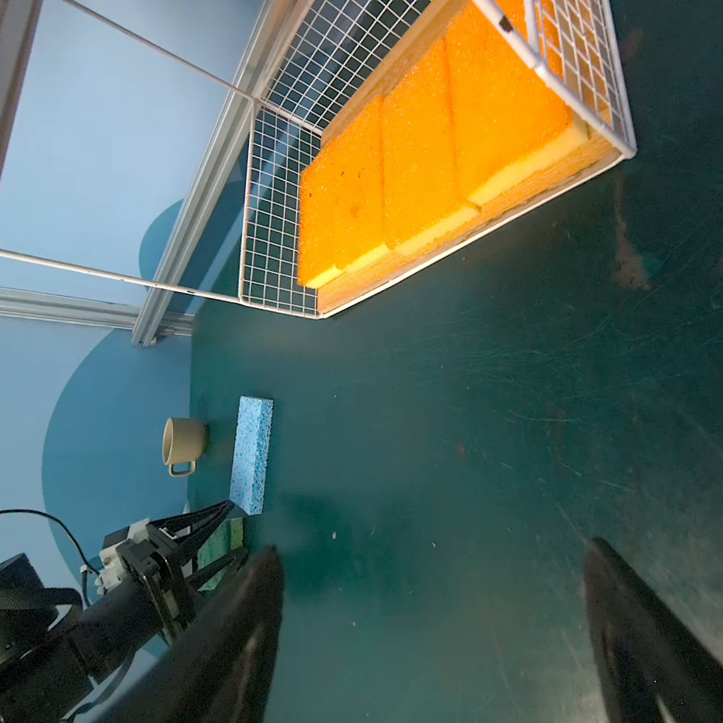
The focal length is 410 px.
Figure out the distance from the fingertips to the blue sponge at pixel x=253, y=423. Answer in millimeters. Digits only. 435
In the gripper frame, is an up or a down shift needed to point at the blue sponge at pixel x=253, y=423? down
